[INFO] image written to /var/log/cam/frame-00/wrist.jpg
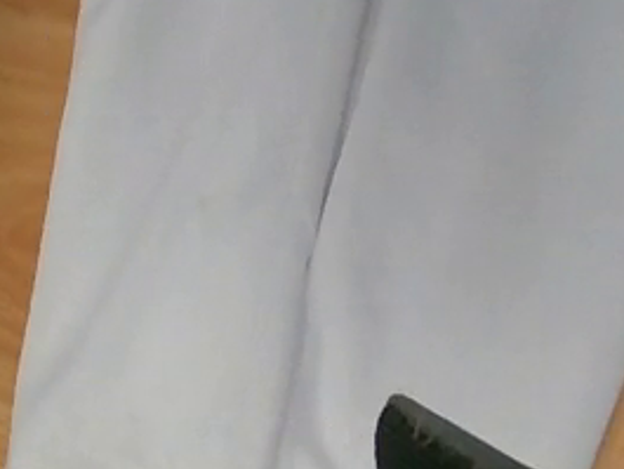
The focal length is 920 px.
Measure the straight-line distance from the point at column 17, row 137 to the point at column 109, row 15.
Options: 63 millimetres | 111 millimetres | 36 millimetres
63 millimetres

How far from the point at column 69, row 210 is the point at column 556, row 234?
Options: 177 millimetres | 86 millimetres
177 millimetres

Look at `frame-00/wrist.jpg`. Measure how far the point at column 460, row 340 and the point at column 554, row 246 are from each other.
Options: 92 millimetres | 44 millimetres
44 millimetres

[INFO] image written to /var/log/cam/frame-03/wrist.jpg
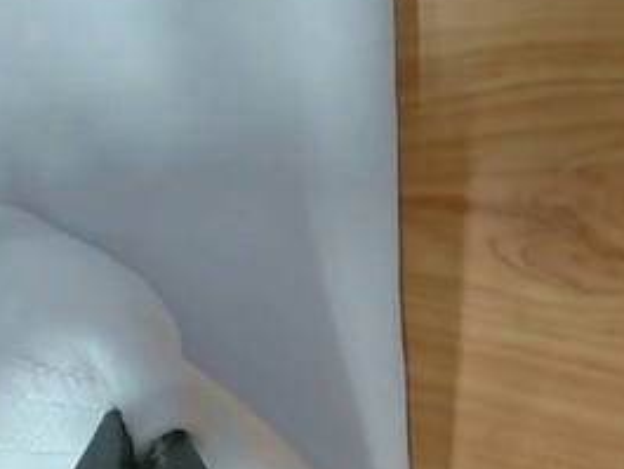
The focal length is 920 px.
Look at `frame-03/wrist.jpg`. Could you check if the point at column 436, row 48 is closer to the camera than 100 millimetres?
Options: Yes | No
No

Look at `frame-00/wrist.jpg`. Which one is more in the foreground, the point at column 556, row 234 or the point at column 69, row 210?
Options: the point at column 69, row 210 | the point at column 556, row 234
the point at column 556, row 234

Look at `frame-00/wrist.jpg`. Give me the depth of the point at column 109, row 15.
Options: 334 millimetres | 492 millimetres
334 millimetres

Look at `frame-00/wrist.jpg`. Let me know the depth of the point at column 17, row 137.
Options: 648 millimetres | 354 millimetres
354 millimetres

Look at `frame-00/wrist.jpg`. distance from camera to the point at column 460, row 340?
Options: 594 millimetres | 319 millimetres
319 millimetres

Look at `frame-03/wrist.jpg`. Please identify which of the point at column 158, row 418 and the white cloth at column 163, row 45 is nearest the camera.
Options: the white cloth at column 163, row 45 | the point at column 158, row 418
the point at column 158, row 418

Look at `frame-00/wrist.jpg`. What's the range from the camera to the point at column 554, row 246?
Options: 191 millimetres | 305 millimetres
305 millimetres

